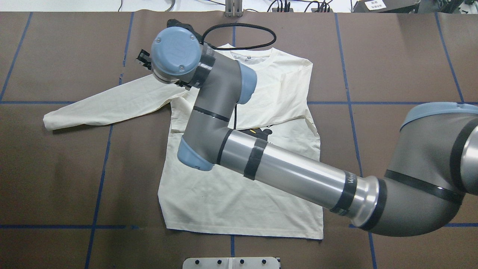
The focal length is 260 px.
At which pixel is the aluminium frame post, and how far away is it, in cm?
(233, 8), 99.0 cm
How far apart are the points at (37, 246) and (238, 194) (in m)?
0.58
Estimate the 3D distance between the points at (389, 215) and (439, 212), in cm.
7.0
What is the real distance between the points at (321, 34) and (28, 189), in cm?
112.1
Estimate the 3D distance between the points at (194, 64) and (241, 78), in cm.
9.2
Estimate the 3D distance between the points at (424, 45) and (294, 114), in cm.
59.0
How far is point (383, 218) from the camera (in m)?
0.42
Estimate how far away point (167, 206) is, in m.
0.76
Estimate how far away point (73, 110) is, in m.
0.88
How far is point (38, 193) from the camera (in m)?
0.79
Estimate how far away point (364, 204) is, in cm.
42.7
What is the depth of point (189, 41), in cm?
42.3
